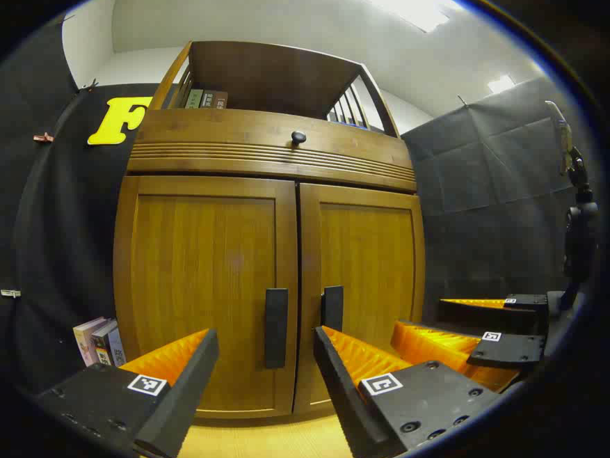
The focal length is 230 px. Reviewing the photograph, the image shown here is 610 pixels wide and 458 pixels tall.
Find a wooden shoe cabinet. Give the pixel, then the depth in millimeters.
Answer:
(273,159), 348 millimeters

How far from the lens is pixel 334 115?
91.6cm

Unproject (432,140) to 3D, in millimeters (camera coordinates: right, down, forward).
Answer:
(816, -589, 1116)

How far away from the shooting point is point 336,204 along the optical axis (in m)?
0.37

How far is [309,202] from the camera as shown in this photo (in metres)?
0.35

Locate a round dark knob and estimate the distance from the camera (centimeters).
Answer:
[298, 138], 35.1 centimeters

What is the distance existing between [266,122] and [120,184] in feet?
2.06

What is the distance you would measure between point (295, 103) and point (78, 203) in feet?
3.15

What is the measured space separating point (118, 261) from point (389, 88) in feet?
8.61

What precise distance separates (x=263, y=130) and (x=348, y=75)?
0.56 m

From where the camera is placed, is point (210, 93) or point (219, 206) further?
point (210, 93)

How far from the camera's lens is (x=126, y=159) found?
0.59 meters

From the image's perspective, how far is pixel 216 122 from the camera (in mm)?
327

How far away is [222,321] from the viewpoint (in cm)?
28.7

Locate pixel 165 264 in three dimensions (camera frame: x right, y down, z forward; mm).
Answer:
(-195, 61, 268)

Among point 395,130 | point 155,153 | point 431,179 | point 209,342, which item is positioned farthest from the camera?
point 431,179

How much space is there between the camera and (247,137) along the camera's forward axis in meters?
0.34

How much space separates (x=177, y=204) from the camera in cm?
28.5
